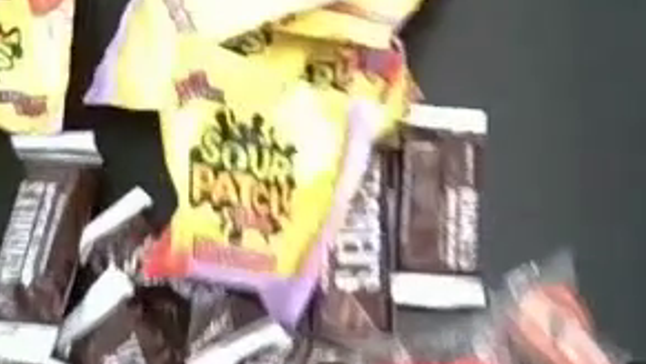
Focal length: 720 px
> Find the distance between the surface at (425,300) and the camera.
23.7 centimetres
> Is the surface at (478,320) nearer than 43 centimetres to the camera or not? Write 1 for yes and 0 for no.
1
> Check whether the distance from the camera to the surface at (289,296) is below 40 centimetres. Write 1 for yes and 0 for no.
1
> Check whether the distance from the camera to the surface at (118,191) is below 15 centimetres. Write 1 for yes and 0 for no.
0
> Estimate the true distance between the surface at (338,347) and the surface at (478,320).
4.8 centimetres
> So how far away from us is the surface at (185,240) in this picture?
22.3 centimetres
